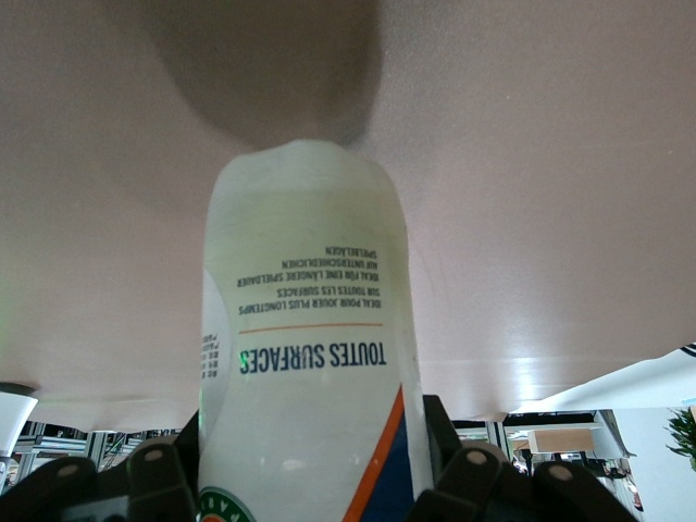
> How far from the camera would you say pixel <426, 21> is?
Somewhere near 13.8 cm.
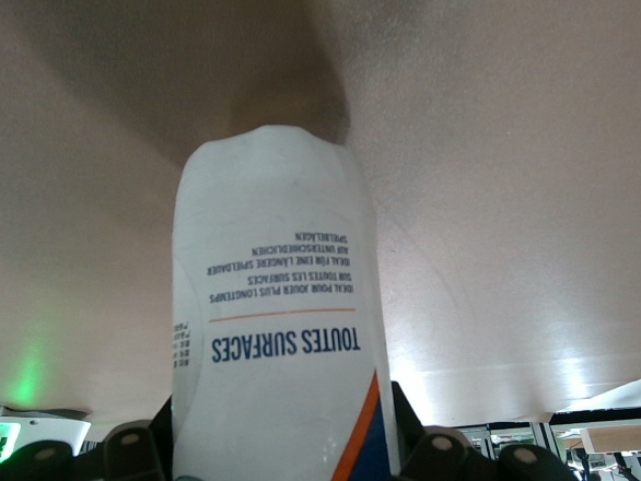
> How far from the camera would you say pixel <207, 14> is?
Somewhere near 12.3 cm.
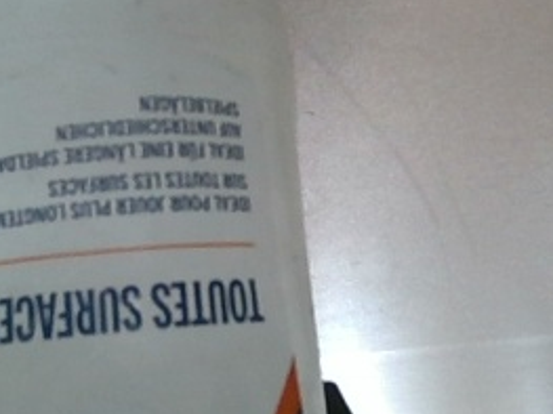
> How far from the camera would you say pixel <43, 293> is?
Somewhere near 11.3 cm.
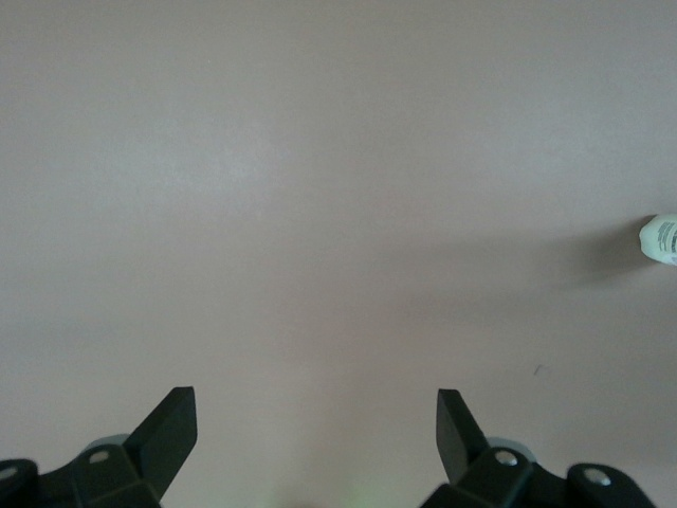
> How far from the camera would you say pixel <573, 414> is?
Somewhere near 66.1 cm.
